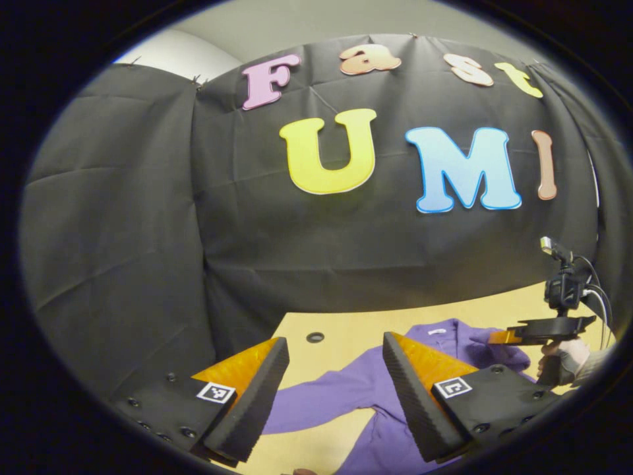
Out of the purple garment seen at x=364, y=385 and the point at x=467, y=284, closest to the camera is the purple garment seen at x=364, y=385.
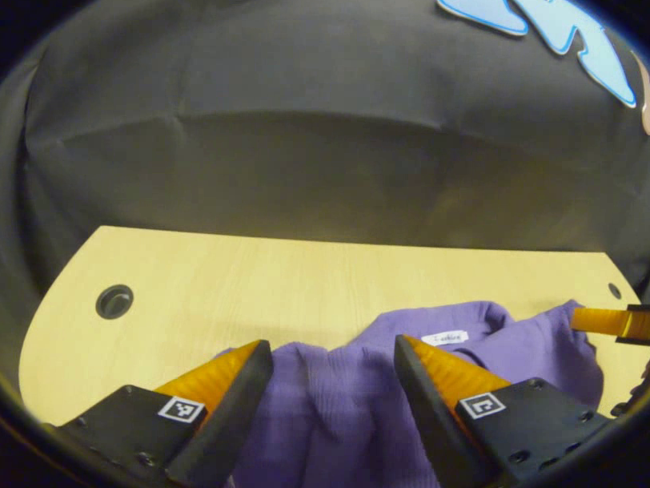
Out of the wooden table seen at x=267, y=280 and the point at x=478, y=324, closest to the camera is the point at x=478, y=324.
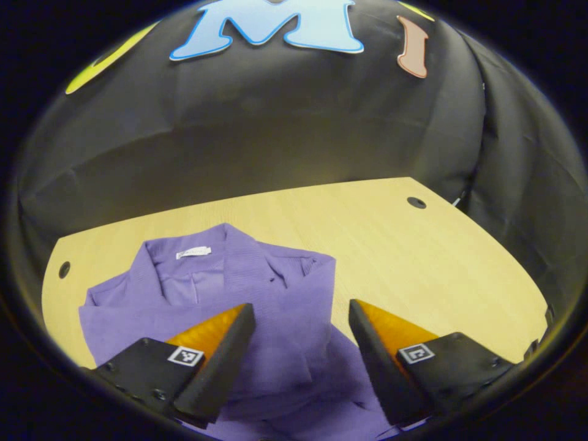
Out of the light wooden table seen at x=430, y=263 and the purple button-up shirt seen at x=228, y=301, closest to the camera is the purple button-up shirt.
